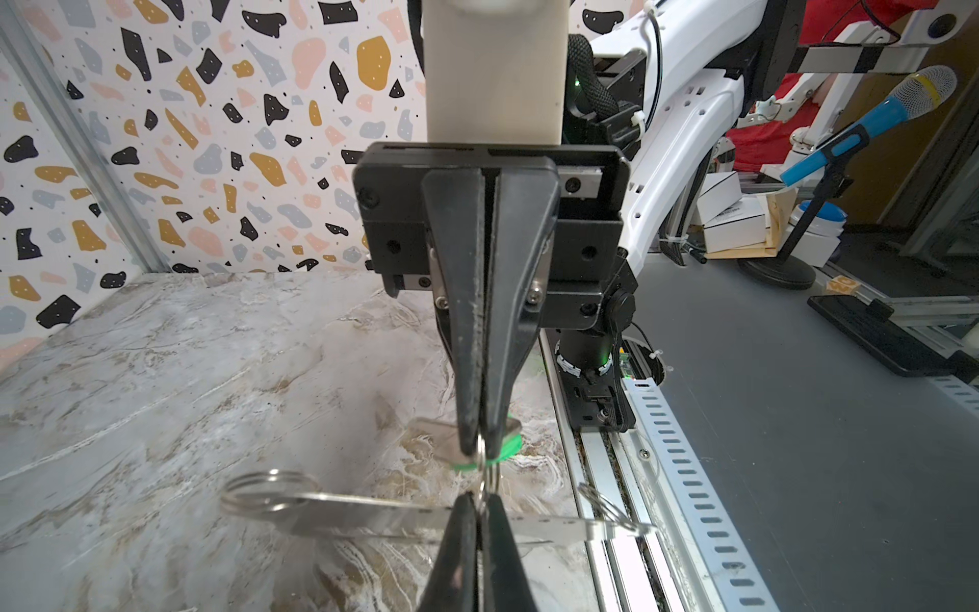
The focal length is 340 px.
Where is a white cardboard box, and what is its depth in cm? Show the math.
Pixel: (736, 228)
Opposite edges: (730, 206), (738, 246)
Span in the image = √((738 - 730)² + (246 - 206)²) = 41 px
Real span ≈ 7.3 cm
Depth = focal length · real span / span in the image = 340 · 7.3 / 41 = 60.5 cm
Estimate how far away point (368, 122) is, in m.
0.58
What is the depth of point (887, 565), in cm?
27.9
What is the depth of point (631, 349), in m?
0.48
